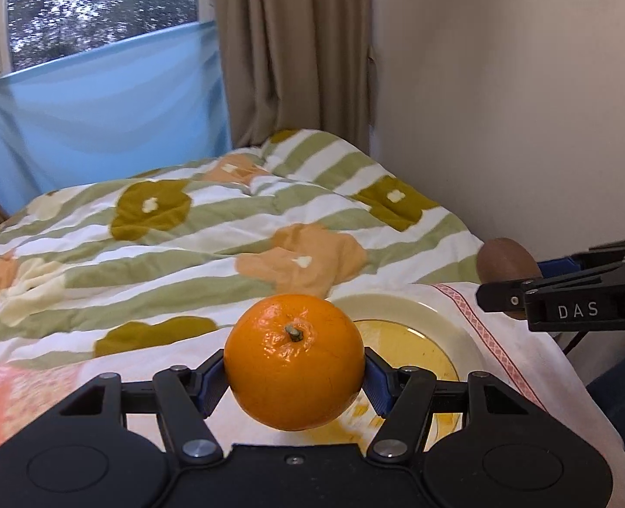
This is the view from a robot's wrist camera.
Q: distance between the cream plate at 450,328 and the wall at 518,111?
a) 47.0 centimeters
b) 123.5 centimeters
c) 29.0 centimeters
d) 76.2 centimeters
d
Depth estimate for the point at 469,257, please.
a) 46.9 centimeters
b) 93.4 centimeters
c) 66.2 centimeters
c
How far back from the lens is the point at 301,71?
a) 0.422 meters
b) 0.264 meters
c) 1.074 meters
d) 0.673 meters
c
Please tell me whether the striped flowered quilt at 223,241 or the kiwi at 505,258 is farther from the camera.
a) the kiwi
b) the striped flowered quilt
b
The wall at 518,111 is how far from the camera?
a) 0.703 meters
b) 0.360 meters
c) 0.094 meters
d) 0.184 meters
a
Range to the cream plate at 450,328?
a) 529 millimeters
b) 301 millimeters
b
